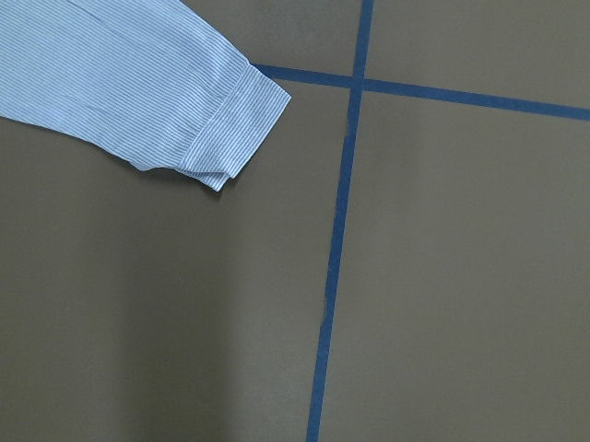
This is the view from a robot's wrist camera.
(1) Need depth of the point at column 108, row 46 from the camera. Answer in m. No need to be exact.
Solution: Around 0.35 metres.
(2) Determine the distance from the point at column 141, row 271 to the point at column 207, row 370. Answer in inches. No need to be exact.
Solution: My estimate is 4 inches.
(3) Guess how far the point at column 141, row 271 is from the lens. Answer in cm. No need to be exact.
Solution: Estimated at 35 centimetres.
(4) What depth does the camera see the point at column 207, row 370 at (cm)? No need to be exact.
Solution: Around 35 centimetres.
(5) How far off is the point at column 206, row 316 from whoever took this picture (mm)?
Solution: It's roughly 352 millimetres from the lens.
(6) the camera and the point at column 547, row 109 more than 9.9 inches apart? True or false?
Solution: true
